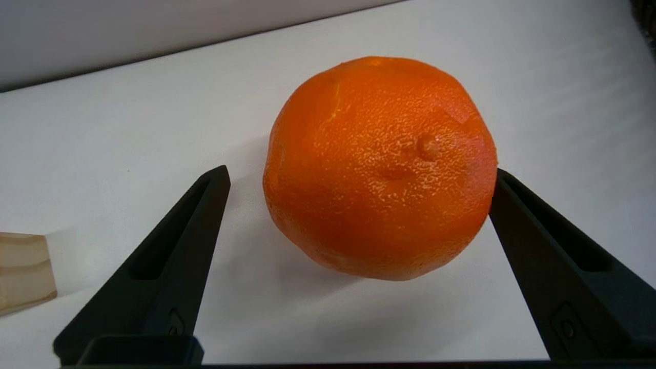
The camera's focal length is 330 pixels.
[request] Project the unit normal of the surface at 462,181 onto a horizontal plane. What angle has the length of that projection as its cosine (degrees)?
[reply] around 68 deg
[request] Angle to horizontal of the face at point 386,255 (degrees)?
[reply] around 36 deg
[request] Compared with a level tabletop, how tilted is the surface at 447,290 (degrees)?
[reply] around 0 deg
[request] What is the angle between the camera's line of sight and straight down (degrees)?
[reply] around 16 deg
